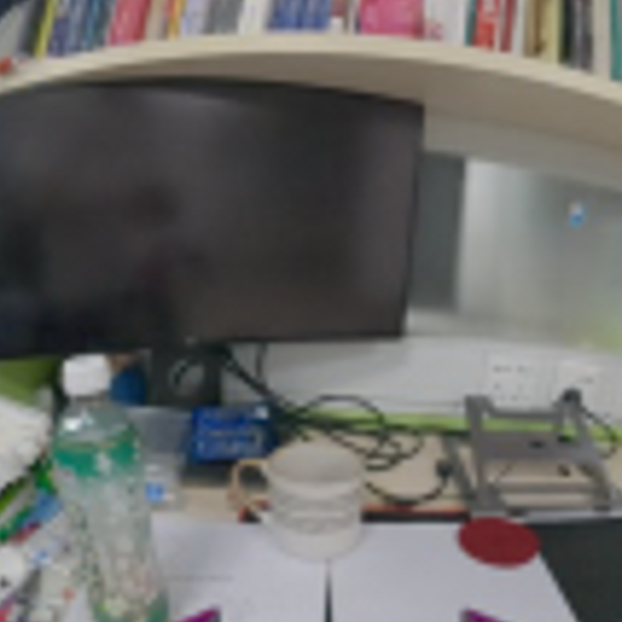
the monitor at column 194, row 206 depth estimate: 57.3 cm
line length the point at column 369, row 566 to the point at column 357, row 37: 50.1 cm
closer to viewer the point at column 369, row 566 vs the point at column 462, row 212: the point at column 369, row 566
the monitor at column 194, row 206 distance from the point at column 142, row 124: 11.8 cm
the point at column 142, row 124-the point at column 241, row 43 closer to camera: the point at column 241, row 43
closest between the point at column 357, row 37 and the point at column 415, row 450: the point at column 357, row 37
